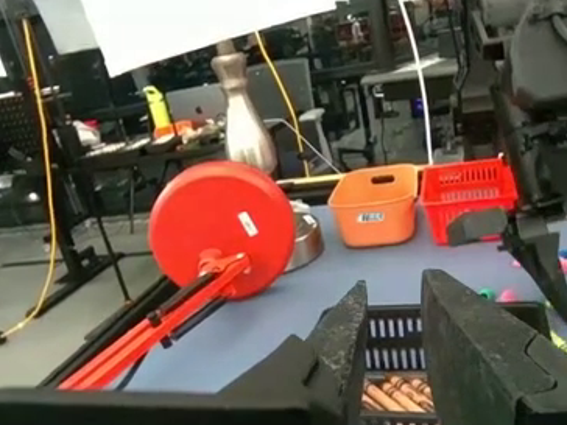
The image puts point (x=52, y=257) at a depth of 10 feet.
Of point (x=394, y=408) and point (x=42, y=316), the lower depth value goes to point (x=394, y=408).
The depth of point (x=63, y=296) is 9 feet.
